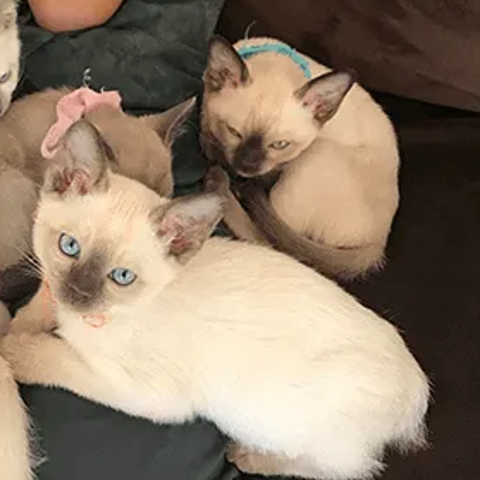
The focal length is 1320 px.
Question: I need to know which is nearer the camera, the surface at (303, 138) or the white kitten @ (209, 329).
A) the surface at (303, 138)
B) the white kitten @ (209, 329)
Answer: B)

Question: Depth reading at the surface at (415, 307)?
A) 27.5 cm
B) 44.9 cm
C) 119.8 cm
D) 73.3 cm
Answer: D)

Question: Estimate the real-world distance between the white kitten @ (209, 329) and the surface at (303, 138).
A) 31.5 cm
B) 17.0 cm
Answer: B)

Question: Between the surface at (415, 307) and the surface at (238, 298), how far is it?
A) 27.4 cm
B) 12.8 cm
C) 58.8 cm
Answer: B)

Question: Where along the depth axis is the surface at (238, 298), counting from the camera?
A) 564.0 cm
B) 66.5 cm
C) 276.6 cm
D) 135.6 cm
Answer: B)

Question: Give me the depth of the surface at (98, 279).
A) 32.8 cm
B) 64.5 cm
Answer: B)

